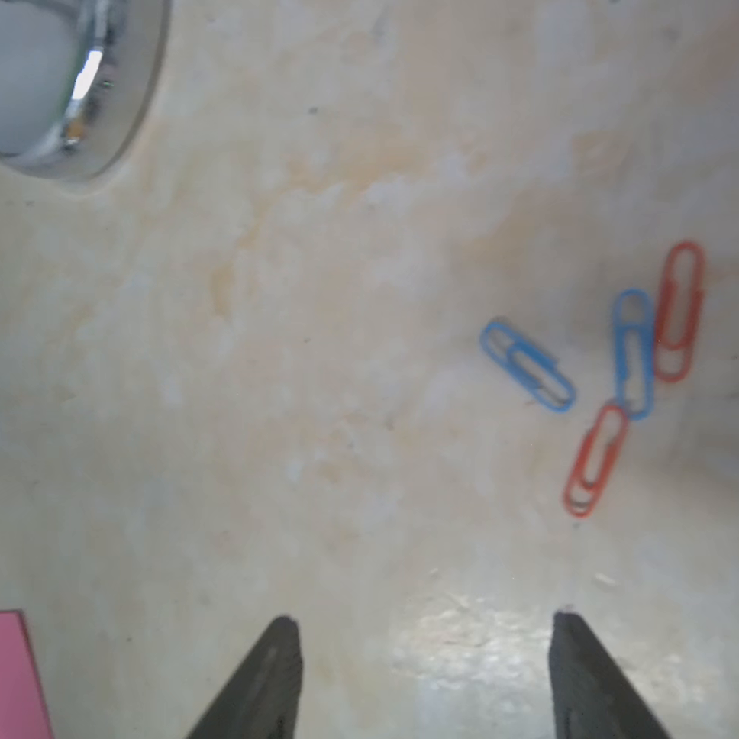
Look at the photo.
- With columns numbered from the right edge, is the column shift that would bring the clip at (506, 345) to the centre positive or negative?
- positive
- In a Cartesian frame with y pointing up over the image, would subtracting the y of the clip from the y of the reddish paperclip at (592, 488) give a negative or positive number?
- negative
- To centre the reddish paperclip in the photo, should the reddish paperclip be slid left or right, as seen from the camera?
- left
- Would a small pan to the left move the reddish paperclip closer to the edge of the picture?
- yes
